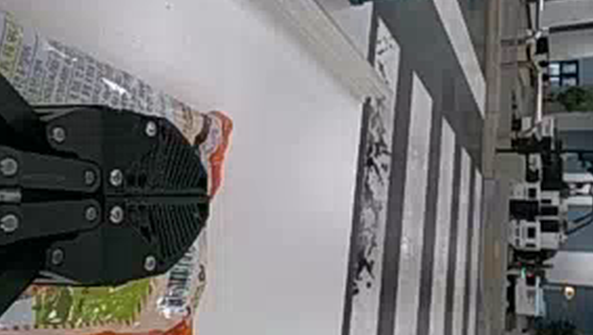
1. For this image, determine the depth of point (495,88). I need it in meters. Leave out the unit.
6.42
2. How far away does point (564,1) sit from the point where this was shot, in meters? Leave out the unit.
13.57
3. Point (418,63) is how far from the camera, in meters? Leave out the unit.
3.44
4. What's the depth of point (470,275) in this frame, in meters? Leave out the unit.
5.37
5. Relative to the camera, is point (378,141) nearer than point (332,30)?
No
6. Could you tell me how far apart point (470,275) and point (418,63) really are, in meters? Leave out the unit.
3.12
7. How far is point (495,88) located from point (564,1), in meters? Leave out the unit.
9.88
